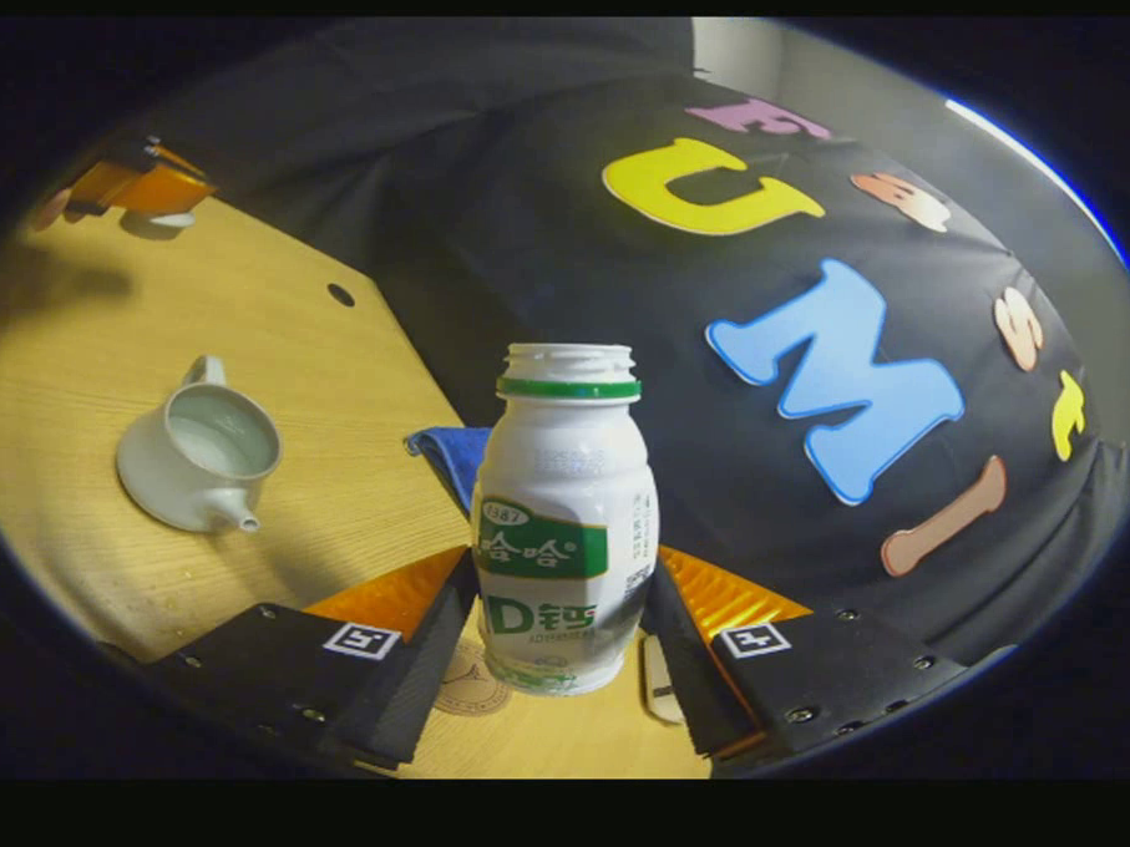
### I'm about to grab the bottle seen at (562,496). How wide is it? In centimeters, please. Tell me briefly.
The physical width of the bottle seen at (562,496) comes out to 5.6 cm.

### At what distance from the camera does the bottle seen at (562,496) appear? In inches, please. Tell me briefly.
The camera is separated from the bottle seen at (562,496) by 4.2 in.

